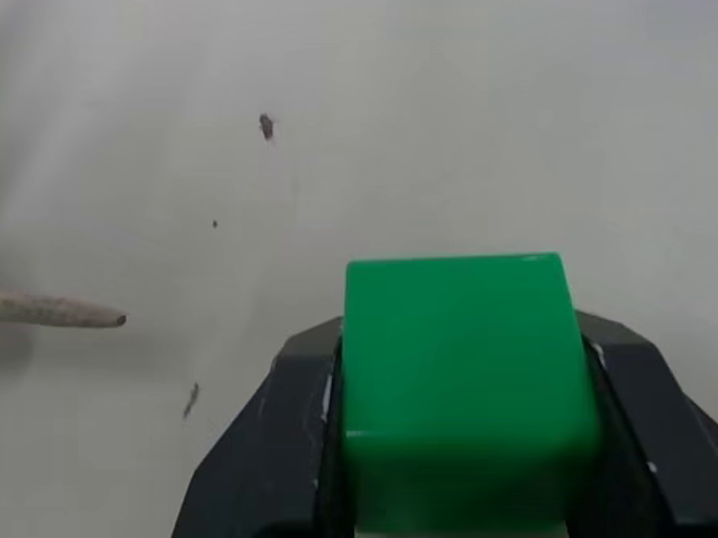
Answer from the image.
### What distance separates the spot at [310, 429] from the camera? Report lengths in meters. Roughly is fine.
0.06 m.

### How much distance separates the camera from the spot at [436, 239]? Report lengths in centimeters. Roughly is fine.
12 cm.

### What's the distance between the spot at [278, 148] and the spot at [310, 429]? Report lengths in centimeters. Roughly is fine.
9 cm.

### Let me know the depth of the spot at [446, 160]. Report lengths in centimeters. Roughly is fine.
13 cm.

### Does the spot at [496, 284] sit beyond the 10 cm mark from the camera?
No.

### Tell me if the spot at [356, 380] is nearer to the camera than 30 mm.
No.

